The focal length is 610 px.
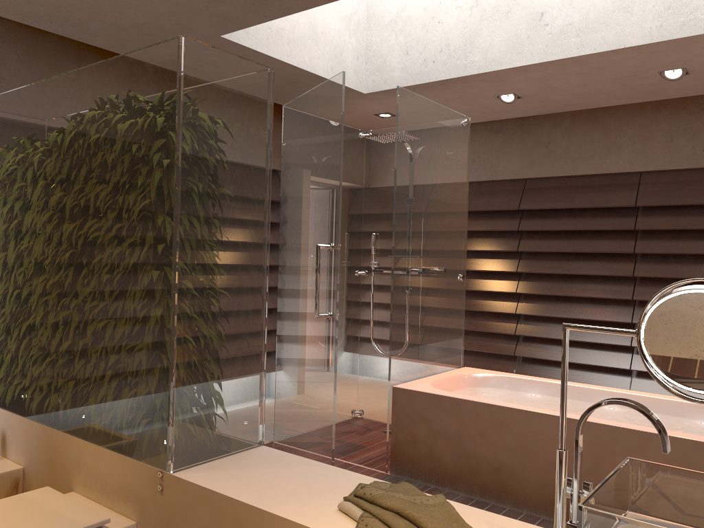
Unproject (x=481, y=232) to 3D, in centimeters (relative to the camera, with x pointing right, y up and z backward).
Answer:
(124, 31, -584)

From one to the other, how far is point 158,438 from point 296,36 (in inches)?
124

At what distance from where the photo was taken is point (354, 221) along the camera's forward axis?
4.61 metres

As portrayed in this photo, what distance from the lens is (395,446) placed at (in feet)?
11.3

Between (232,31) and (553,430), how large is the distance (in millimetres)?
2755

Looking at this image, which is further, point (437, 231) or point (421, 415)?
point (437, 231)

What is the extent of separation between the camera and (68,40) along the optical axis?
3935mm

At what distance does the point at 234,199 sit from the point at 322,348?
1686 millimetres

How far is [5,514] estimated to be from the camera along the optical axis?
169cm

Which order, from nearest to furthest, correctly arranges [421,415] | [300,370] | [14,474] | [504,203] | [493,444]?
[14,474]
[493,444]
[421,415]
[300,370]
[504,203]

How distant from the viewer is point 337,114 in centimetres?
325

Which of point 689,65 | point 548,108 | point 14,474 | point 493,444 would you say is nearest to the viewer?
point 14,474

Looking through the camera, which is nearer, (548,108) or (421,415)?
(421,415)

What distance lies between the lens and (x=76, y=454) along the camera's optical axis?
1.97 m

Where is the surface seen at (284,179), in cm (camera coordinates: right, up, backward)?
(-43, 54, -391)

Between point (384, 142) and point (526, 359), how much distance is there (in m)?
2.49

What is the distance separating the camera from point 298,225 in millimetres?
3693

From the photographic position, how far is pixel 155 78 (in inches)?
68.2

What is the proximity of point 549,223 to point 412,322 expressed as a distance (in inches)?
91.9

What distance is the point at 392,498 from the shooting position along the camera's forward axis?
1421 millimetres

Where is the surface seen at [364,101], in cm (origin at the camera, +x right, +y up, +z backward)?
(10, 132, -496)

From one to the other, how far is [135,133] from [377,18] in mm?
3343

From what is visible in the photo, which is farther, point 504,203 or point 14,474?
point 504,203
